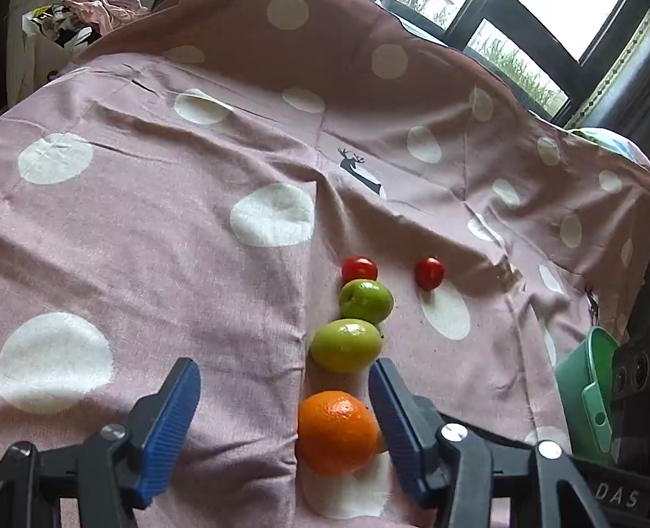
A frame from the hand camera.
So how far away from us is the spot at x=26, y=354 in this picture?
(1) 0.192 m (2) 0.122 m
2

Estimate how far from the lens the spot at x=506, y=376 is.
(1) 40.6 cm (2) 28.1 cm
2

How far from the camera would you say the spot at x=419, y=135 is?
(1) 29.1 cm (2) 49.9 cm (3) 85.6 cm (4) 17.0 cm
2

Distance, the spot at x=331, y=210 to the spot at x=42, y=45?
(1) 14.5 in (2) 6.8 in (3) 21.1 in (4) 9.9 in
3

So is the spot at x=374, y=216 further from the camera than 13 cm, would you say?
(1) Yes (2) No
1

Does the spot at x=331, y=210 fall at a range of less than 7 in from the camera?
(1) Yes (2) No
2

